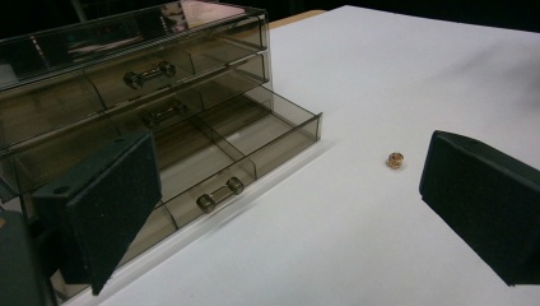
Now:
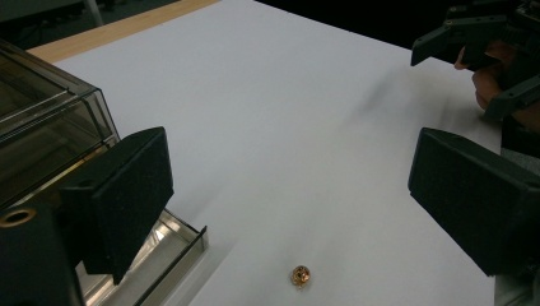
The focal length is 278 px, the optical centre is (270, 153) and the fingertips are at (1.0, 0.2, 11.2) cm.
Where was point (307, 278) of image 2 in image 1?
[401, 162]
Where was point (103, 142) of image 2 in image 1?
[257, 53]
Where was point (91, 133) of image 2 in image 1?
[250, 48]
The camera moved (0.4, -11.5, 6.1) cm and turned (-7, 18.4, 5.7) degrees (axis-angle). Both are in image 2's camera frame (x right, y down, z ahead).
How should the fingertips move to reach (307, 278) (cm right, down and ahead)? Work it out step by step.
Match in image 1: (401, 162)
Lens distortion: small
With the camera's turn undone = (401, 162) rotated by (7, -18.4, -5.7) degrees = (302, 121)
Parallax in y = 121 − 278 = -157 px
Pixels from centre = 121 − 153 = -32 px
Depth = (focal length × move down − pixels from centre × move ahead) / parallax = (278 × (-11.5) − (-32) × 6.1) / (-157) = (-3197 − (-195.2)) / (-157) = -3001.8 / (-157) = 19.1 cm
Right of the camera = (x − centre x) × depth / focal length = (307 − 270) × 19.1 / 278 = 2.5 cm
Down from the camera = (y − centre y) × depth / focal length = (278 − 153) × 19.1 / 278 = 8.6 cm
Offset = (right, down, depth) − fingertips = (2.5, 8.6, 19.1) − (1.0, 0.2, 11.2) = (1.5, 8.4, 7.9) cm
Between the fingers? no
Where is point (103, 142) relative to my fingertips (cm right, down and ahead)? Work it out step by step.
Match in image 1: (257, 53)
Lens distortion: small
With the camera's turn undone = (257, 53) rotated by (7, -18.4, -5.7) degrees = (146, 9)
Parallax in y = 9 − 142 = -133 px
Pixels from centre = 9 − 153 = -144 px
Depth = (focal length × move down − pixels from centre × move ahead) / parallax = (278 × (-11.5) − (-144) × 6.1) / (-133) = (-3197 − (-878.4)) / (-133) = -2318.6 / (-133) = 17.4 cm
Right of the camera = (x − centre x) × depth / focal length = (103 − 270) × 17.4 / 278 = -10.5 cm
Down from the camera = (y − centre y) × depth / focal length = (142 − 153) × 17.4 / 278 = -0.7 cm
Offset = (right, down, depth) − fingertips = (-10.5, -0.7, 17.4) − (1.0, 0.2, 11.2) = (-11.5, -0.9, 6.2) cm
Between the fingers? no
